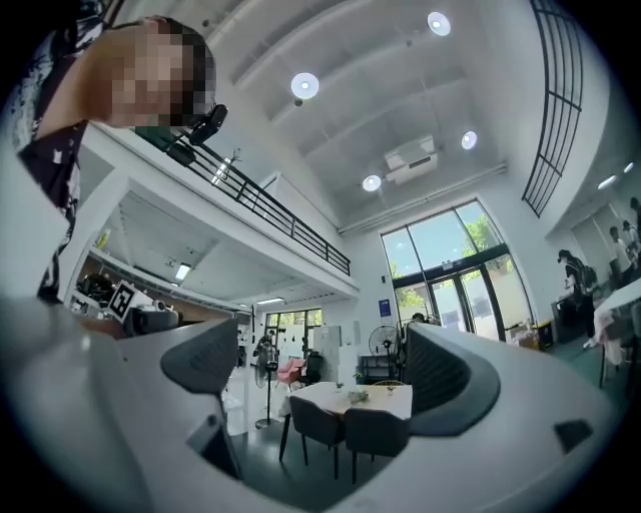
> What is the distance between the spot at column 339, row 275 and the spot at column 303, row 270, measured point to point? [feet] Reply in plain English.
4.1 ft or so.
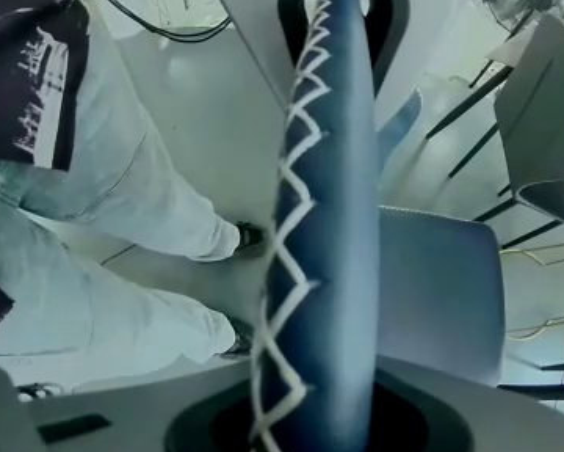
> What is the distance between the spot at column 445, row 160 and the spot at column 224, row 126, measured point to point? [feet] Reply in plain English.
3.7 ft or so.
